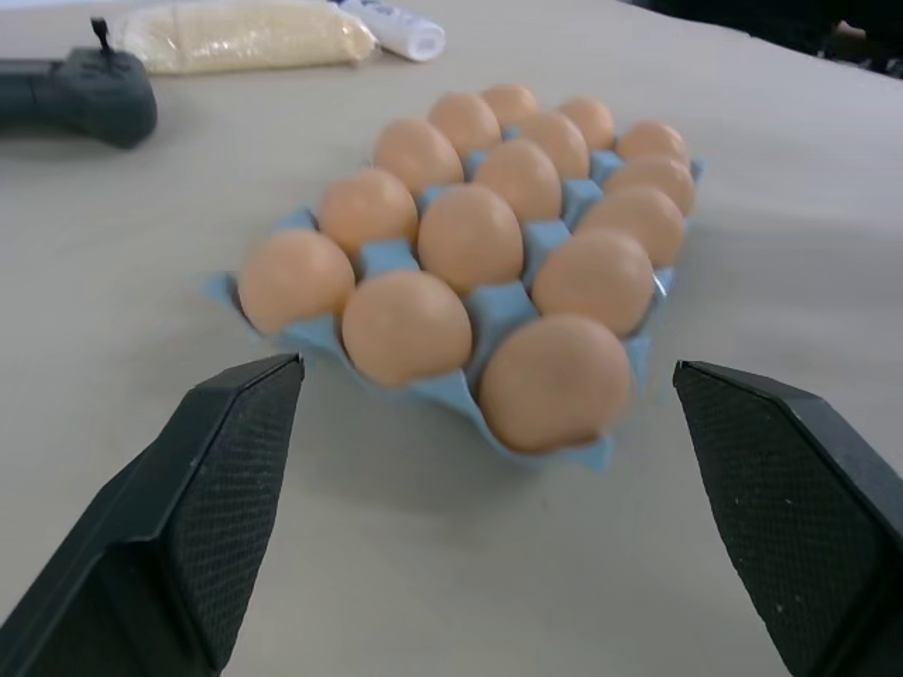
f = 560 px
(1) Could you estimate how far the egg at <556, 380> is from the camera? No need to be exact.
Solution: About 15 centimetres.
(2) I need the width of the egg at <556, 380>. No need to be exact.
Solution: My estimate is 4 centimetres.
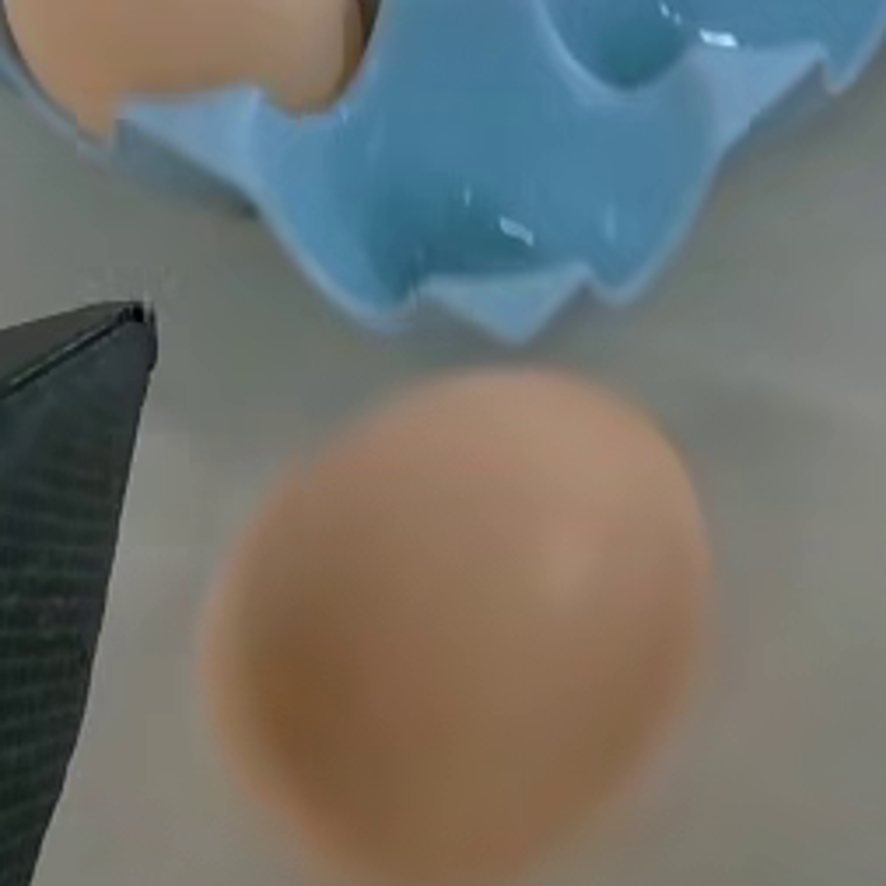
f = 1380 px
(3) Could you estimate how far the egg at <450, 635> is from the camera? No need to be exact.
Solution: About 10 centimetres.
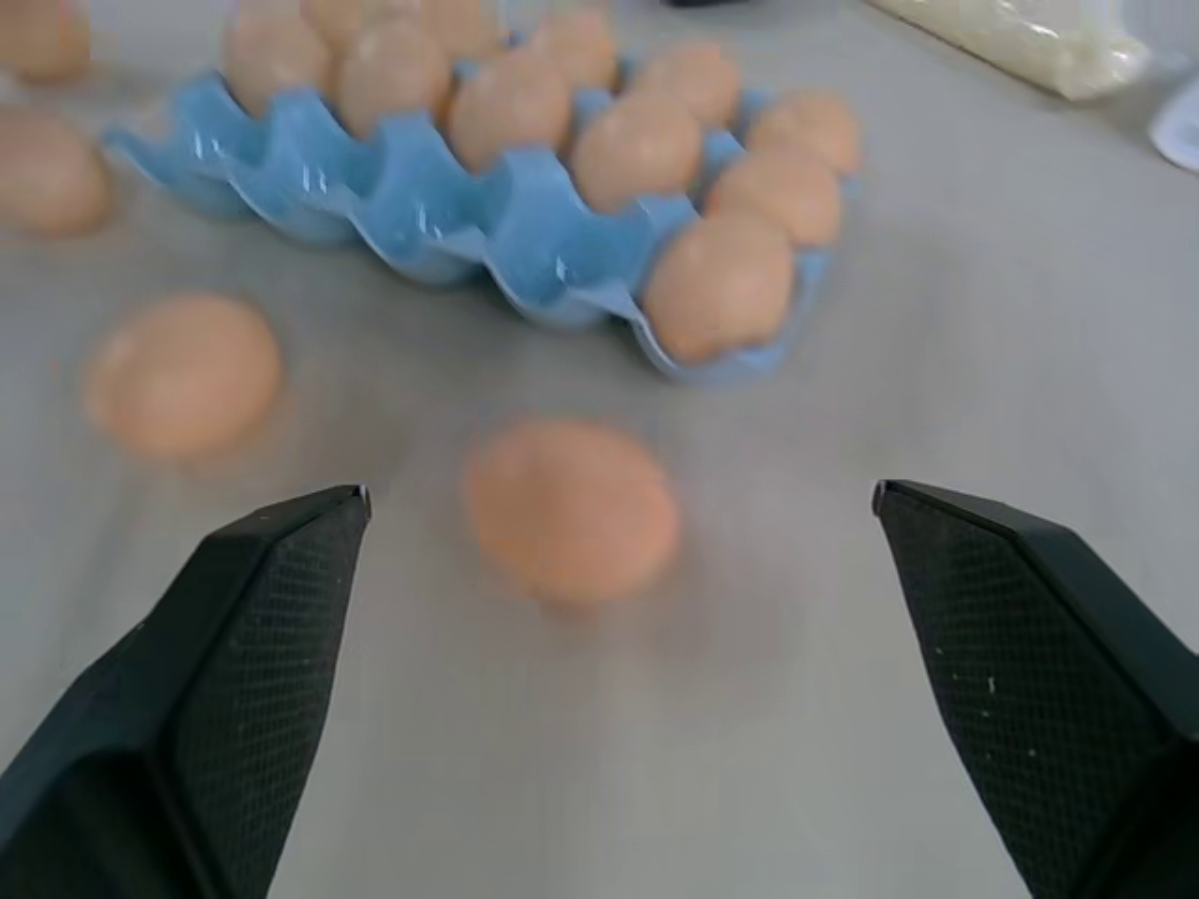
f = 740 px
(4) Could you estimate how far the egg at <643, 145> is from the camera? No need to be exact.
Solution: About 26 centimetres.
